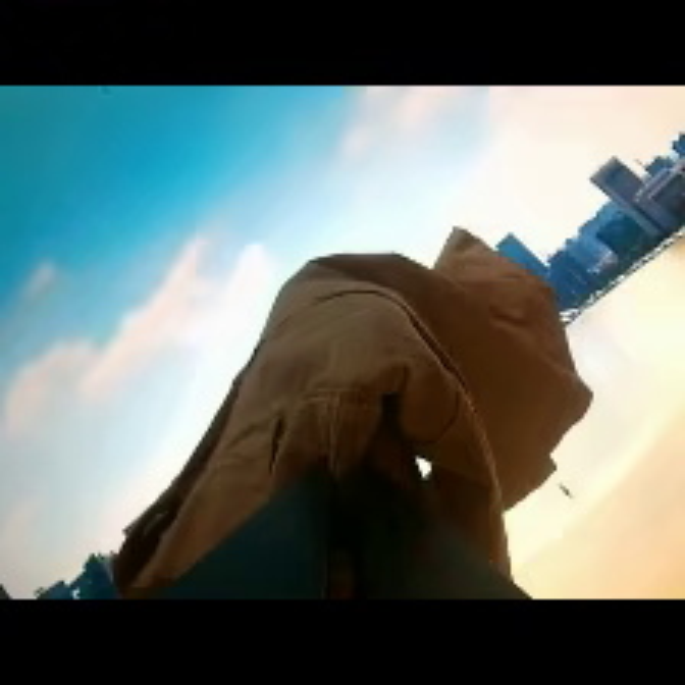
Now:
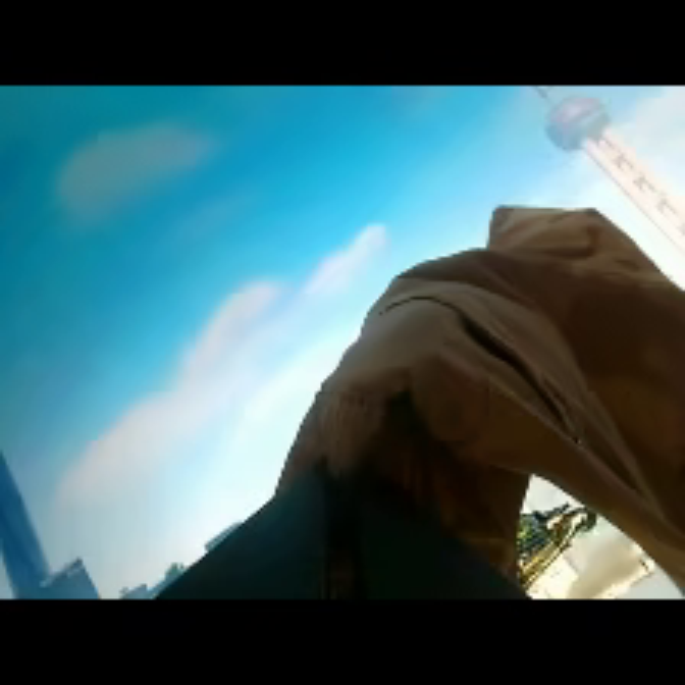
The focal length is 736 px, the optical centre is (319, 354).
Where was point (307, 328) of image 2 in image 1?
[207, 296]
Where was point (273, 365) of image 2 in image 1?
[176, 337]
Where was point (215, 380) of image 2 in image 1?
[116, 361]
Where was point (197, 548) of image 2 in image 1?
[118, 536]
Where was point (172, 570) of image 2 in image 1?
[91, 563]
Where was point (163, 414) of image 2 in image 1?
[64, 402]
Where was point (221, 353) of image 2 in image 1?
[119, 331]
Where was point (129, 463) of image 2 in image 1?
[33, 458]
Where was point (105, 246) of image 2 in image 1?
out of view
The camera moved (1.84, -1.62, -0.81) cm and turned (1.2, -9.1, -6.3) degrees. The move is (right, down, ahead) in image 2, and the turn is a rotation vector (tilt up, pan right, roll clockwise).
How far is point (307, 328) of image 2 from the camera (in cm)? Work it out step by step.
In image 1: (207, 296)
Lens distortion: small
Corrected for the turn = (207, 296) rotated by (-1.2, 9.1, 6.3) degrees = (331, 307)
Shift in x = 331 - 307 = 24 px
Pixels from centre = 331 - 319 = 12 px
Depth = (focal length * move right - pixels from centre * move ahead) / shift = (736 * 1.84 - 12 * (-0.81)) / 24 = (1354.24 - (-9.72)) / 24 = 1363.96 / 24 = 56.8 cm
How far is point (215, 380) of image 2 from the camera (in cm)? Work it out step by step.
In image 1: (116, 361)
Lens distortion: small
Corrected for the turn = (116, 361) rotated by (-1.2, 9.1, 6.3) degrees = (237, 361)
Shift in x = 237 - 215 = 22 px
Pixels from centre = 237 - 319 = -82 px
Depth = (focal length * move right - pixels from centre * move ahead) / shift = (736 * 1.84 - (-82) * (-0.81)) / 22 = (1354.24 - 66.42) / 22 = 1287.82 / 22 = 58.5 cm
